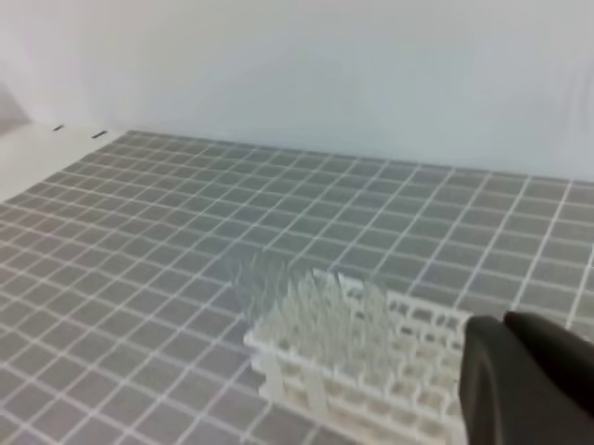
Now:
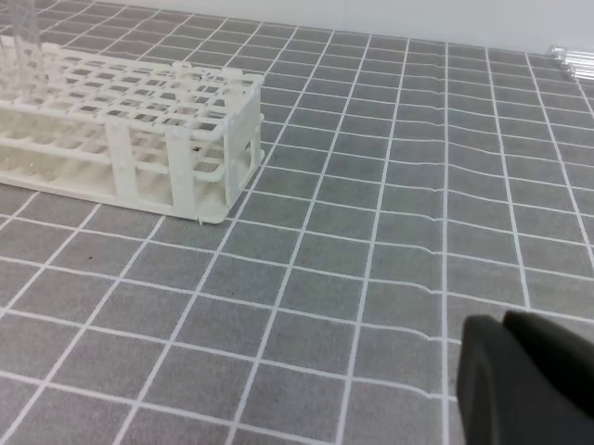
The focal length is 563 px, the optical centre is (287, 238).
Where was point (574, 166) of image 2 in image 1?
out of view
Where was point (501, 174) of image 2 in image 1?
out of view
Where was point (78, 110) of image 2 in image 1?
[422, 404]
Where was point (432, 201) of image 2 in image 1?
out of view
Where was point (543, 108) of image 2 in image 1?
out of view
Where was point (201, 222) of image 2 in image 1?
out of view
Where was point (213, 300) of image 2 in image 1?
out of view
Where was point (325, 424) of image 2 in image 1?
out of view
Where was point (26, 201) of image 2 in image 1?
out of view
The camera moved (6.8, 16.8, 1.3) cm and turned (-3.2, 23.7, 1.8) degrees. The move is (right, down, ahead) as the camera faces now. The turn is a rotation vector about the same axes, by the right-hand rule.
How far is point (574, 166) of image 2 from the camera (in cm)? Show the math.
Match in image 1: out of view, so can't triangulate
Estimated depth ~ 47.9 cm
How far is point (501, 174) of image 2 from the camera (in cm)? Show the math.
Match in image 1: out of view, so can't triangulate
Estimated depth ~ 46.1 cm
